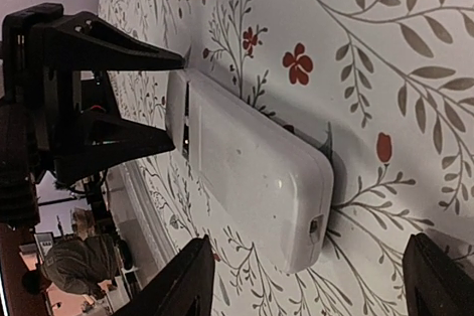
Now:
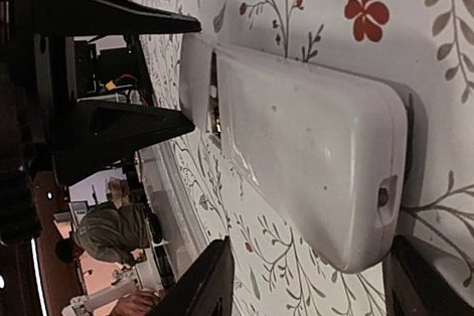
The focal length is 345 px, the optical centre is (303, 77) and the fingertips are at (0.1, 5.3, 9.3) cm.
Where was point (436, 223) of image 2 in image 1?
[354, 216]
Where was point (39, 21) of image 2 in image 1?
[48, 57]
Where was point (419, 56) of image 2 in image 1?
[333, 96]
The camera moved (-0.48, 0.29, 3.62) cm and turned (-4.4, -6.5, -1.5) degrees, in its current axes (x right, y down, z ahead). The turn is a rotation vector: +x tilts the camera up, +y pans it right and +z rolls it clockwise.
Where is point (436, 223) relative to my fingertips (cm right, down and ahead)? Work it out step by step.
Same point in image 1: (354, 216)
Lens distortion: too large to triangulate
Depth ≈ 8.1 cm
Right of the camera ≈ 3.5 cm
Down from the camera ≈ 3.9 cm
From the fingertips = (right, down, depth) - fingertips = (3.5, 3.9, 8.1) - (0.1, 5.3, 9.3) = (3.4, -1.4, -1.2) cm
Between the fingers? maybe
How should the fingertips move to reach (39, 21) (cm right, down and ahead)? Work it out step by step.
Same point in image 1: (48, 57)
Lens distortion: too large to triangulate
Depth ≈ 11.1 cm
Right of the camera ≈ -10.8 cm
Down from the camera ≈ -2.3 cm
From the fingertips = (right, down, depth) - fingertips = (-10.8, -2.3, 11.1) - (0.1, 5.3, 9.3) = (-10.9, -7.6, 1.8) cm
Between the fingers? no
